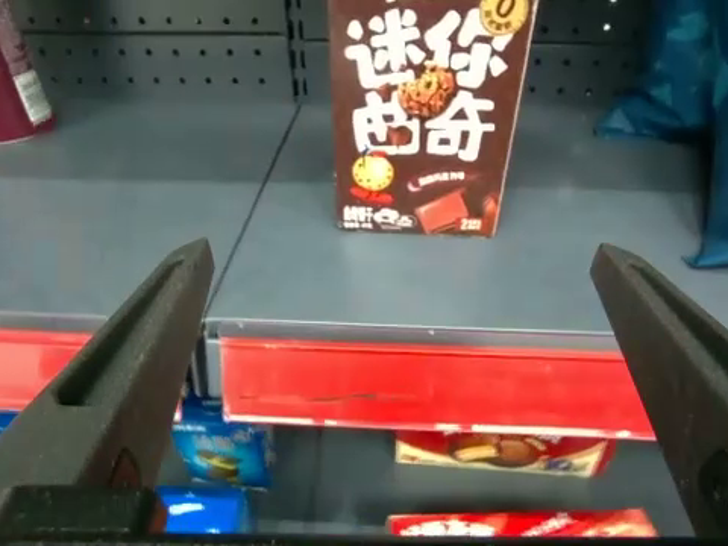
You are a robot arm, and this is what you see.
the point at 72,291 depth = 24.9 centimetres
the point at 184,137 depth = 39.3 centimetres
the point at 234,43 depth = 42.7 centimetres
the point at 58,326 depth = 23.6 centimetres
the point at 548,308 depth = 23.8 centimetres
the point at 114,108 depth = 43.6 centimetres
